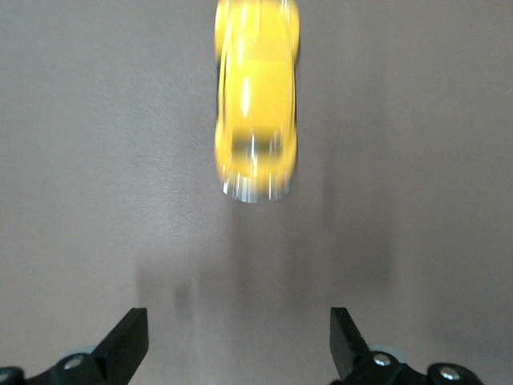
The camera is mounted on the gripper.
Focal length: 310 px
Prompt: The gripper should point straight at the car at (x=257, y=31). How far must it move in each in-plane direction, in centimeters? Tell me briefly.
Response: 1.0 centimetres to the right and 14.5 centimetres up.

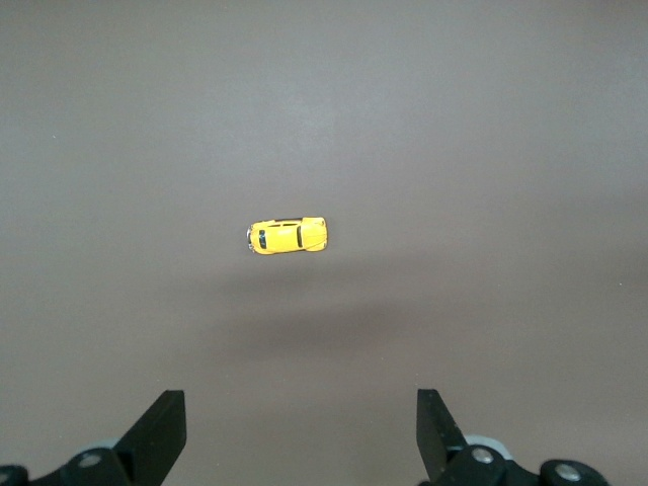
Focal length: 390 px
Prompt: The gripper should point straight at the car. How far must it move in each in-plane direction, in centimeters? Tell me briefly.
Response: 6.7 centimetres to the left and 4.3 centimetres up.

